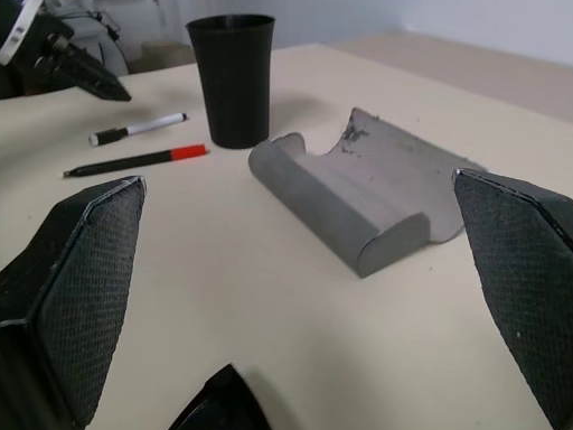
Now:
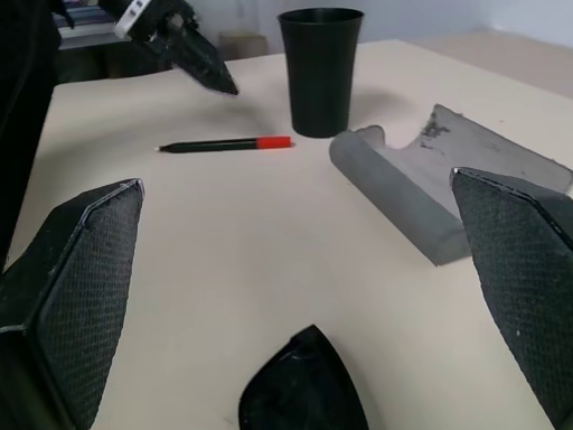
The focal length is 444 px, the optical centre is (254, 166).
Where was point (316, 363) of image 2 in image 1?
[232, 408]
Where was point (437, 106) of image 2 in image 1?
[354, 110]
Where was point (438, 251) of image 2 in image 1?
[361, 262]
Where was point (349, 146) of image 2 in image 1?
[268, 156]
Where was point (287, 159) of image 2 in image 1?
[204, 172]
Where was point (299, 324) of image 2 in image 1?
[219, 361]
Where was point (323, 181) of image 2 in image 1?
[244, 195]
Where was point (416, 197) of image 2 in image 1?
[336, 207]
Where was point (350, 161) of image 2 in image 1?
[269, 173]
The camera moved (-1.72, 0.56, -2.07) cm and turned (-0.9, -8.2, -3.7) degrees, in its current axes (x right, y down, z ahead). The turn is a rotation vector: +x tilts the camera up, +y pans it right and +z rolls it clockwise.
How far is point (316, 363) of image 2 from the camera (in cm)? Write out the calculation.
In image 1: (232, 408)
Lens distortion: small
Corrected for the turn = (232, 408) rotated by (0.9, 8.2, 3.7) degrees = (280, 399)
Parallax in x = 280 - 316 = -36 px
Pixels from centre = 280 - 254 = 26 px
Depth = (focal length * move right - pixels from centre * move ahead) / parallax = (444 * (-1.72) - 26 * (-2.07)) / (-36) = (-763.68 - (-53.82)) / (-36) = -709.86 / (-36) = 19.7 cm
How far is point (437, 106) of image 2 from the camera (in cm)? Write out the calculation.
In image 1: (354, 110)
Lens distortion: small
Corrected for the turn = (354, 110) rotated by (0.9, 8.2, 3.7) degrees = (428, 109)
Parallax in x = 428 - 437 = -9 px, too small to triangulate
Depth by eye ≈ 40.4 cm
